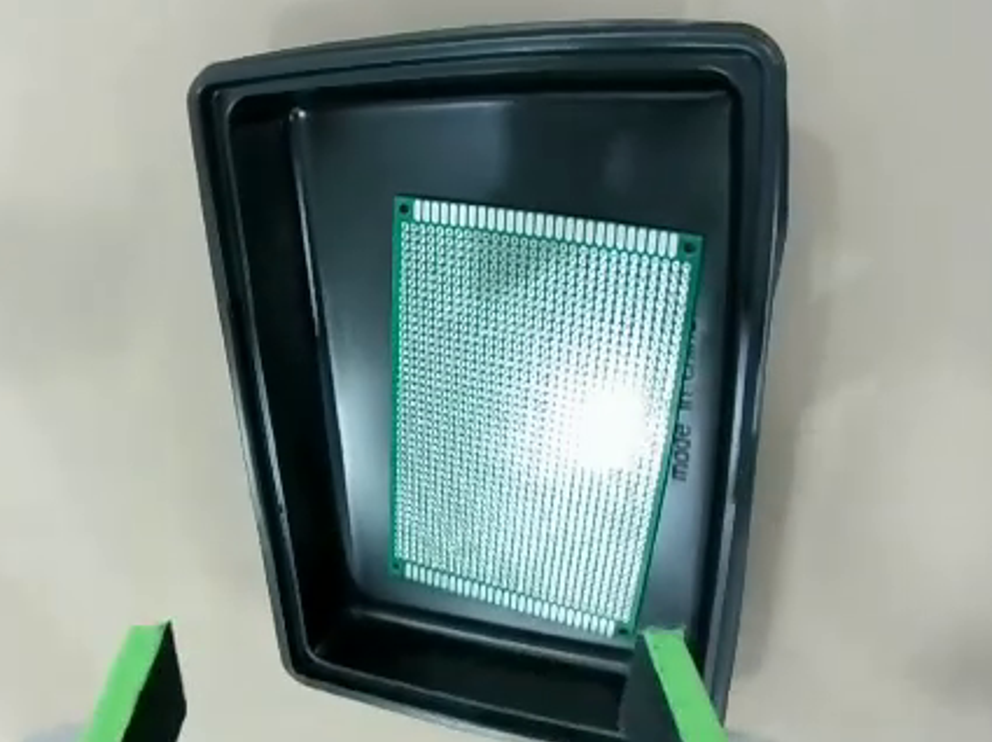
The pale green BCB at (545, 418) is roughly 7.8 cm across.
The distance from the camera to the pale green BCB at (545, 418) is 22.0 cm.
